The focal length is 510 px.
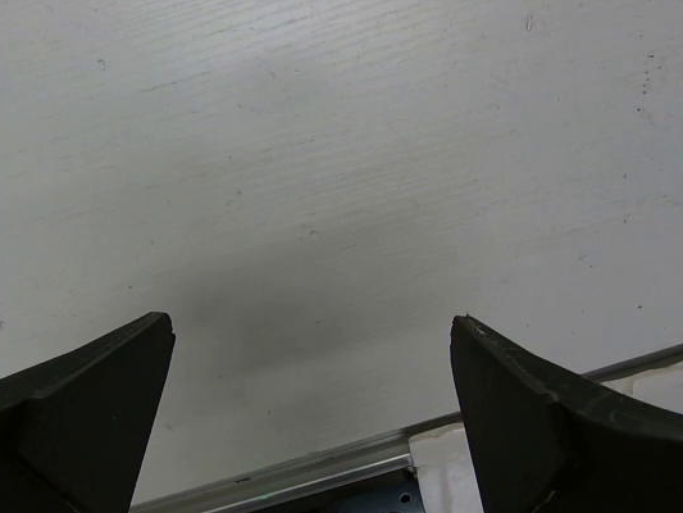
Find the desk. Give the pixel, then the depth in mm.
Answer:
[310,112], 240 mm

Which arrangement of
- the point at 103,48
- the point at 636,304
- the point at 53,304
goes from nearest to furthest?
the point at 103,48, the point at 53,304, the point at 636,304

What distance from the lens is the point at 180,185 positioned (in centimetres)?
24.2

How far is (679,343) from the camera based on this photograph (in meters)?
0.310

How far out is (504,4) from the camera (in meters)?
0.236

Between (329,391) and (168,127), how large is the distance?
0.545 feet

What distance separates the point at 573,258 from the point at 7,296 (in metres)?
0.301

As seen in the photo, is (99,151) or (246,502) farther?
(246,502)

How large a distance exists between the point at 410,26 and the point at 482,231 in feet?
0.355

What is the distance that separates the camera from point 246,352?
0.274m

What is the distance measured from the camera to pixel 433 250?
0.270 meters

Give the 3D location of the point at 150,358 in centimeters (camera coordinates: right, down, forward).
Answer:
(-5.1, 2.7, 13.2)

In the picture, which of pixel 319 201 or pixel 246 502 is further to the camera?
pixel 246 502

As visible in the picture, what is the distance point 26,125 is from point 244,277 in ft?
0.402

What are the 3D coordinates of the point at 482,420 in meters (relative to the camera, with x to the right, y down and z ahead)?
(0.033, 0.039, 0.119)

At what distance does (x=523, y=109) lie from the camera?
0.829ft

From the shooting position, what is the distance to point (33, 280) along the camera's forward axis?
0.247 metres

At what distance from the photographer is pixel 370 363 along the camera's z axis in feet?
0.939
